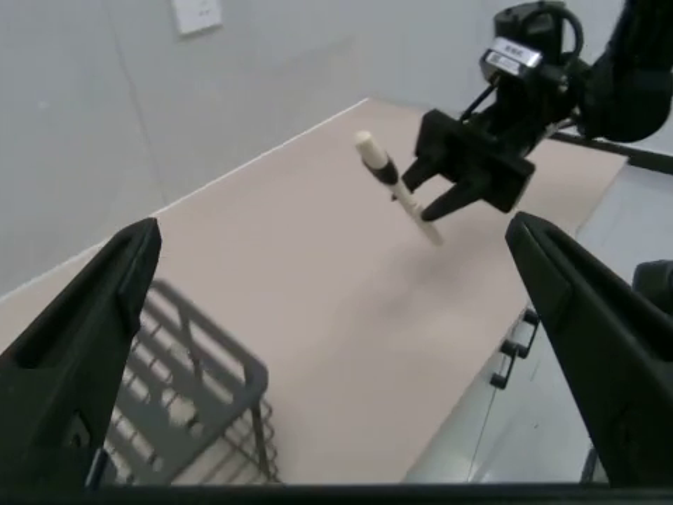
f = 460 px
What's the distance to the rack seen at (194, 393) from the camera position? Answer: 27.7 cm
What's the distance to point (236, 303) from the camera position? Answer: 60.5 cm
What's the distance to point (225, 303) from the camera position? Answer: 60.6 cm
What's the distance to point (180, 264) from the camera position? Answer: 67.6 cm
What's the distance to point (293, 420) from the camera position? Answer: 47.1 cm
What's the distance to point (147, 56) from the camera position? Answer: 66.4 cm
